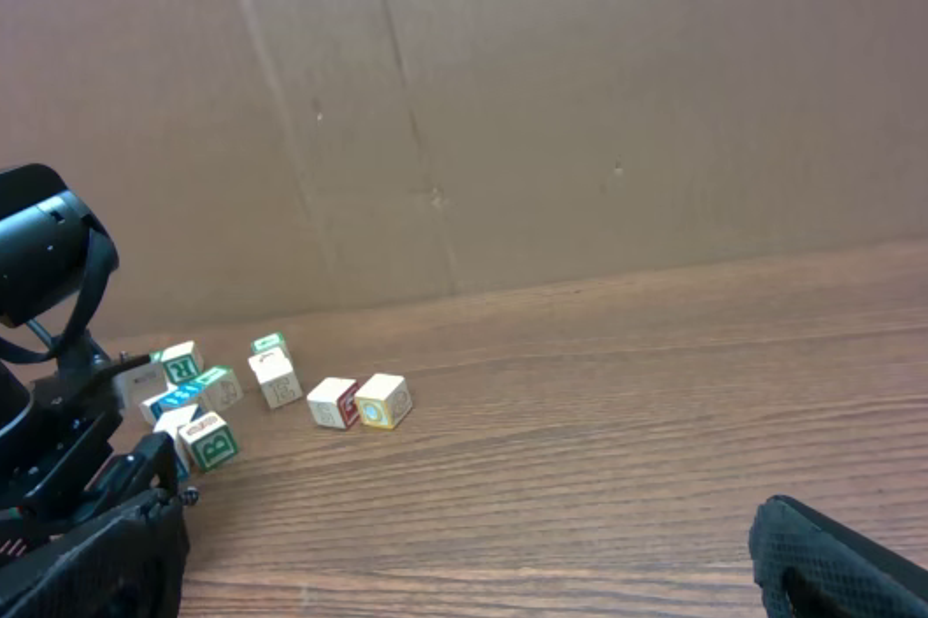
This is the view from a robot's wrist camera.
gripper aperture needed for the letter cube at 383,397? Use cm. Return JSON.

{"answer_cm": 5}

